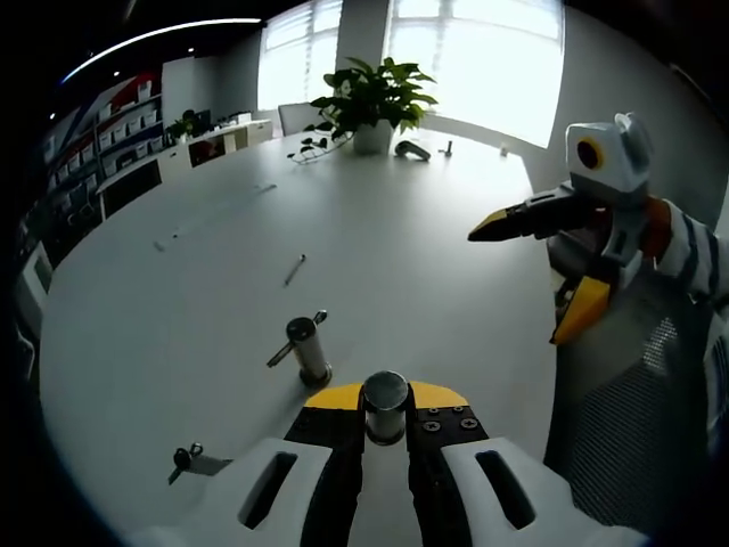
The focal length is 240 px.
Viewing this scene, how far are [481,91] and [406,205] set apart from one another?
2.15 m

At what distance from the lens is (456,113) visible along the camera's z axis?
6.053 ft

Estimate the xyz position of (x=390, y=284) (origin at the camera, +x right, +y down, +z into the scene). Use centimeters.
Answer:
(1.0, 0.5, 27.1)

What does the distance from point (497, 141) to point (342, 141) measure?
169.5cm

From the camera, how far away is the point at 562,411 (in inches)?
6.50

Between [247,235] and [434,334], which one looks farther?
[247,235]

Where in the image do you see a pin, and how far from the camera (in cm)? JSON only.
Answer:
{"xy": [385, 402], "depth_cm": 9.6}

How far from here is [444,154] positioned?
2.865 ft

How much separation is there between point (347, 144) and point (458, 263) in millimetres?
785

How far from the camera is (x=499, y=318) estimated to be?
0.24 m

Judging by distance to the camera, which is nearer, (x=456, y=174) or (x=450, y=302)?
(x=450, y=302)

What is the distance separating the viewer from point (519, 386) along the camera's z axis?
18.2 cm

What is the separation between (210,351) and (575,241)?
152.0 centimetres

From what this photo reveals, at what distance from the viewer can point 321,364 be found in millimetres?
164

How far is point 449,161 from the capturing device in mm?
787

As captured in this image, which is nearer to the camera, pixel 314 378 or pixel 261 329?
pixel 314 378

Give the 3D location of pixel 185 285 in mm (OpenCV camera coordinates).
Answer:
(-252, 8, 234)

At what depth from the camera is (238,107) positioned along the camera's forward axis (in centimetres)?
311.2
